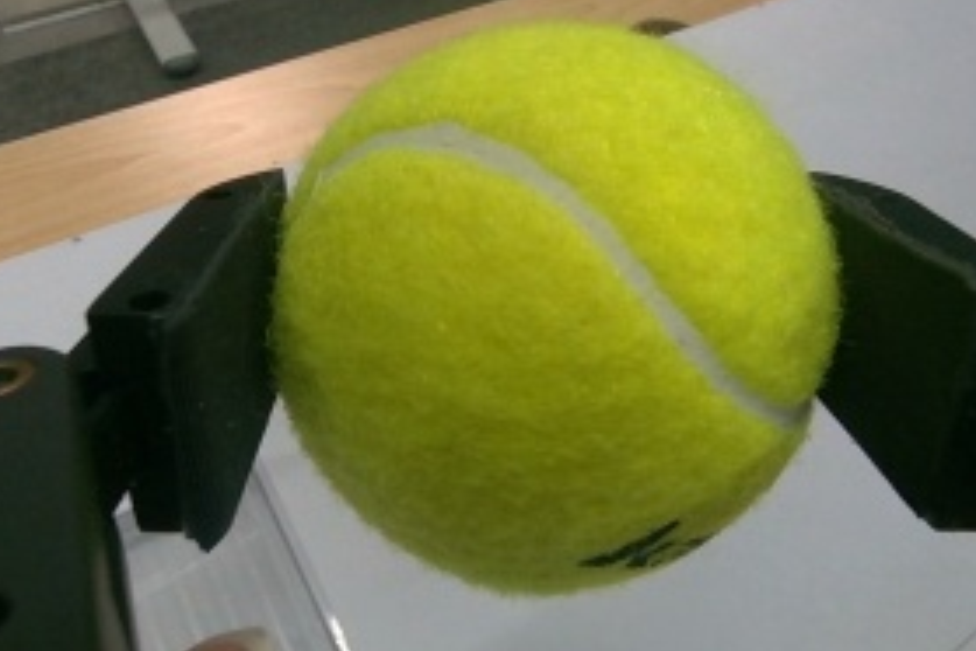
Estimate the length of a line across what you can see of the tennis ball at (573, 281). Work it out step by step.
Real size ≈ 6.7 cm
Edge pixels: (353, 502), (751, 103)
Size in pixels = √((751 - 353)² + (502 - 103)²) = 564 px
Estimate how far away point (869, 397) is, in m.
0.094
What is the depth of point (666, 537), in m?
0.086
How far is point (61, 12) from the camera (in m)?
1.518
